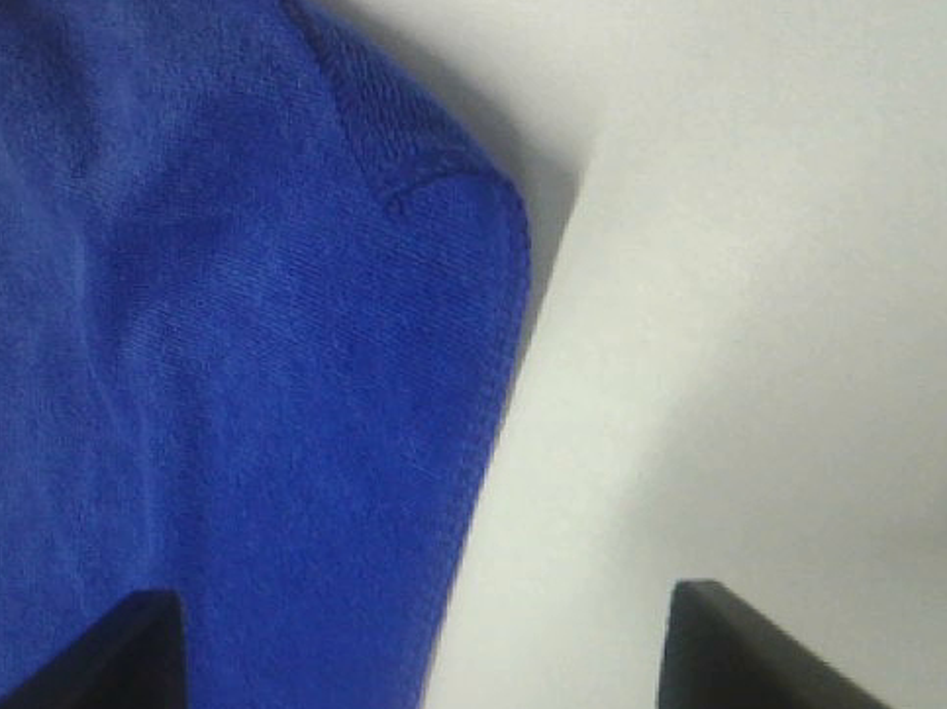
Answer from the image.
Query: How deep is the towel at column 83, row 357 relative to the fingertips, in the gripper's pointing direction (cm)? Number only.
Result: 15.1
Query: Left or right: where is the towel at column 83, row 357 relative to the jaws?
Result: left
